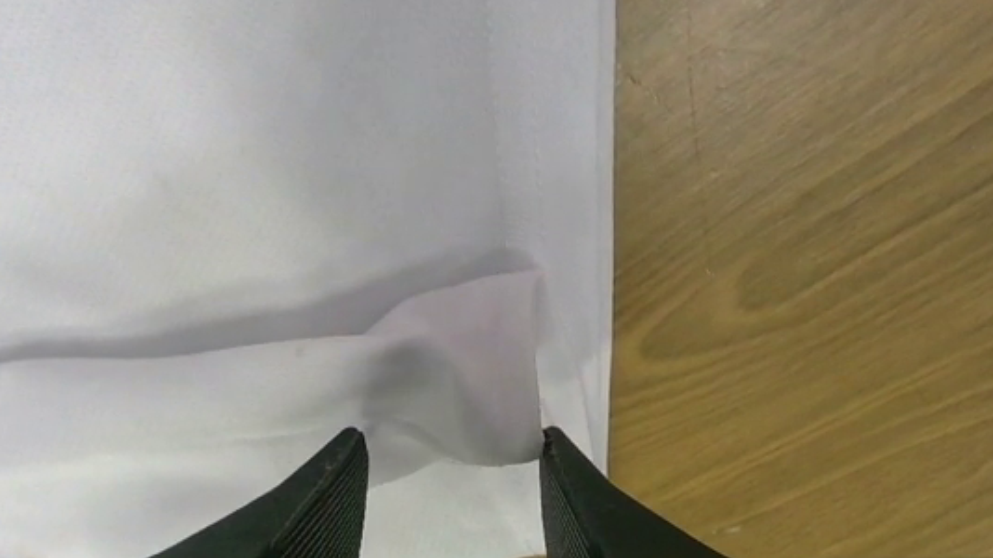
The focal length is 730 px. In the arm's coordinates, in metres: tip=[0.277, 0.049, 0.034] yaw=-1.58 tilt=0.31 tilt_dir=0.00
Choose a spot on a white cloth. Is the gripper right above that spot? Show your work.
White cloth: at (244, 173)
Spot straight below the gripper: (452, 395)
Error right in the picture: about -0.037 m
Error up in the picture: about 0.052 m
Picture right, in the arm's axes = (cos(yaw), sin(yaw)) = (cos(-1.58), sin(-1.58)) = (-0.009, -1.000)
Picture up, in the arm's axes = (-sin(yaw), cos(yaw)) = (1.000, -0.009)
Move = error right * picture right + error up * picture up = -0.037 * (-0.009, -1.000) + 0.052 * (1.000, -0.009) = (0.052, 0.037) m
New position = tip + move = (0.277, 0.049) + (0.052, 0.037) = (0.329, 0.086) m
Length of the move = sqrt(0.052^2 + 0.037^2) = 0.064 m
Lined up (within 0.02 m)? 0.064 >= 0.02, so no
